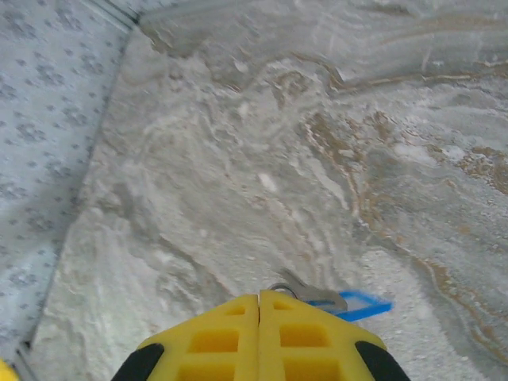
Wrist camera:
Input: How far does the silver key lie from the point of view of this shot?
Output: about 301 millimetres
